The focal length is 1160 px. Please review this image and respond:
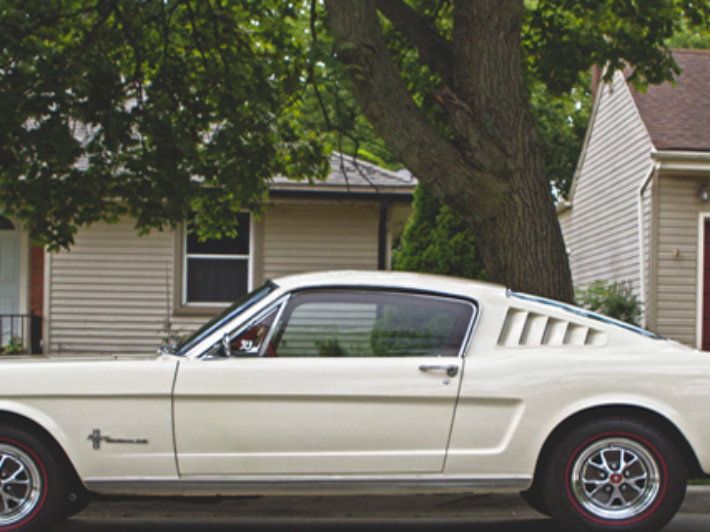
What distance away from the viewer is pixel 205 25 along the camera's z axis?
1114 cm

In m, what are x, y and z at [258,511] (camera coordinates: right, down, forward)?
(-0.63, 1.59, 7.48)

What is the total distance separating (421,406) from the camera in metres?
6.09

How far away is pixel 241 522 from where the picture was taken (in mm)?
7223

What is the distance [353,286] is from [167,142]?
4284mm

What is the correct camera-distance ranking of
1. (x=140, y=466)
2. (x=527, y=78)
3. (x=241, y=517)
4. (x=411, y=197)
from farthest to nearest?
(x=411, y=197) > (x=527, y=78) > (x=241, y=517) > (x=140, y=466)

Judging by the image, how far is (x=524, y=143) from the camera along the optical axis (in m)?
8.06

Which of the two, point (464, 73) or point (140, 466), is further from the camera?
point (464, 73)

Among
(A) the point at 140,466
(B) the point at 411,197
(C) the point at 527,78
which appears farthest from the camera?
(B) the point at 411,197

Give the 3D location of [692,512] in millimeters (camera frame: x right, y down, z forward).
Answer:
(2182, 1597, 7521)

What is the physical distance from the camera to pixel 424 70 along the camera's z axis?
10743 mm

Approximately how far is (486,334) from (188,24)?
6.83m

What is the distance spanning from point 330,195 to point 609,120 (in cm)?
635

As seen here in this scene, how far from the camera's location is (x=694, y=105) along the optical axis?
1797 cm

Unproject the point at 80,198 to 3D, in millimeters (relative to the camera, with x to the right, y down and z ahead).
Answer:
(-2361, -579, 9931)

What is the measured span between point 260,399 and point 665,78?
6717 mm

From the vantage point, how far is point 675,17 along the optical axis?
36.7ft

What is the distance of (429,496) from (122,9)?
5.90 metres

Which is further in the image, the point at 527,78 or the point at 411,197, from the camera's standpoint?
the point at 411,197

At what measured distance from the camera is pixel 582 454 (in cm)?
613

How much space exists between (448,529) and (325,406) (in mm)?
1404

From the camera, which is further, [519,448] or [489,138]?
[489,138]

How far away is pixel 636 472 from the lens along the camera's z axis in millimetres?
6165
